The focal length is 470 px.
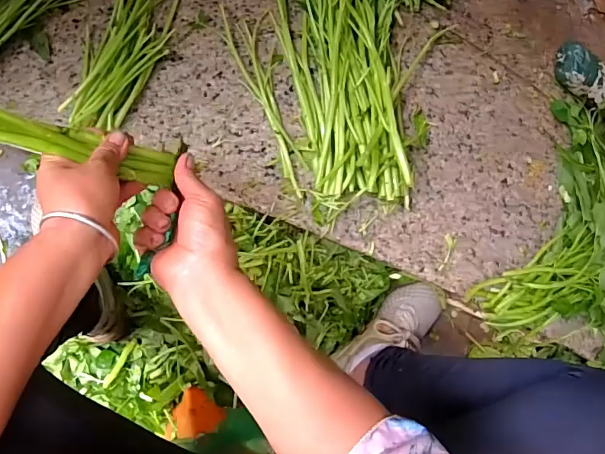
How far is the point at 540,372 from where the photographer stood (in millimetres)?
428

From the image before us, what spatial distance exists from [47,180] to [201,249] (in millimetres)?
125

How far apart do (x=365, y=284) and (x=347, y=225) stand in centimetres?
14.8

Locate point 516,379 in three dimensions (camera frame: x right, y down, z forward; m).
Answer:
(0.229, 0.146, 0.435)

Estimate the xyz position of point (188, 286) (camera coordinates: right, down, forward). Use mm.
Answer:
(-83, 43, 335)

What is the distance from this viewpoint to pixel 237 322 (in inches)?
12.71

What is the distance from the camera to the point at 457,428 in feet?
1.460

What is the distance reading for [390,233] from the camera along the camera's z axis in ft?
2.006

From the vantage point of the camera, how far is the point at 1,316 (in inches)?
8.91

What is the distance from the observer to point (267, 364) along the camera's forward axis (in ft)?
1.025

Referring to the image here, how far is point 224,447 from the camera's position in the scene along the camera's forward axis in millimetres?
494

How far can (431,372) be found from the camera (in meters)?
0.540

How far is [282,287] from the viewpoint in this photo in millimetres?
585

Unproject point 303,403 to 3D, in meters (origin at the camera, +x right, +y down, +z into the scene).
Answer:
(0.003, 0.118, 0.301)
